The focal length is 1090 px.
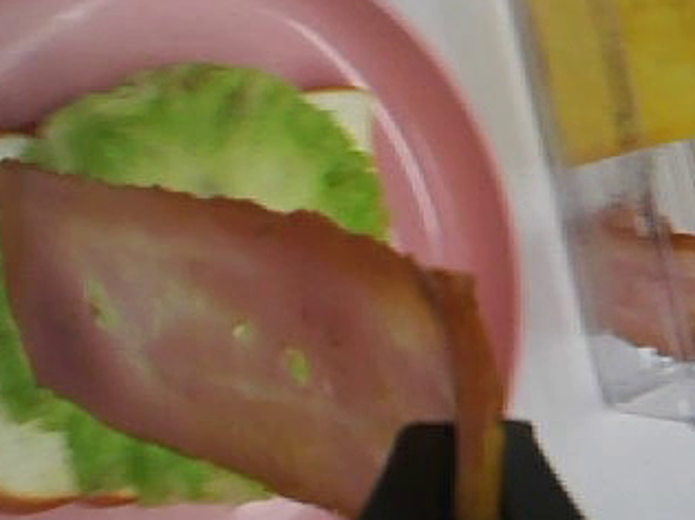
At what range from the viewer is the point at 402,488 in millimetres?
101

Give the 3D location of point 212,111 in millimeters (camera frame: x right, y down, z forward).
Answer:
(-36, -40, 295)

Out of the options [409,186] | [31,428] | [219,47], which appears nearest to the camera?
[31,428]

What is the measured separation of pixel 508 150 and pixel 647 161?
0.05m

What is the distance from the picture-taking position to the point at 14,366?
0.882 ft

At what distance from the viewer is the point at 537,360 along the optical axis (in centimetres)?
38.7

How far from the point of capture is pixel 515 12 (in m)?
0.40

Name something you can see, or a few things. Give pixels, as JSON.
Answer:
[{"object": "bacon slice", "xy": [219, 340]}]

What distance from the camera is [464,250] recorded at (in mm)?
349

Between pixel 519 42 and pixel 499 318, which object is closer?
pixel 499 318

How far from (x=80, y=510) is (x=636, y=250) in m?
0.20

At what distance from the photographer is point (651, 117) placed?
0.35 metres

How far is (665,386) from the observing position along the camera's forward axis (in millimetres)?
374

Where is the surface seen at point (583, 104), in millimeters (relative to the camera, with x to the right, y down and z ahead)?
(83, -55, 375)

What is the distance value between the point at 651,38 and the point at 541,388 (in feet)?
0.42

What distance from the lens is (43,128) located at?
0.28m

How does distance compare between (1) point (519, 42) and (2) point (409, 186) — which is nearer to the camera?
(2) point (409, 186)

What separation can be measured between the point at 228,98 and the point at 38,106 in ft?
0.16
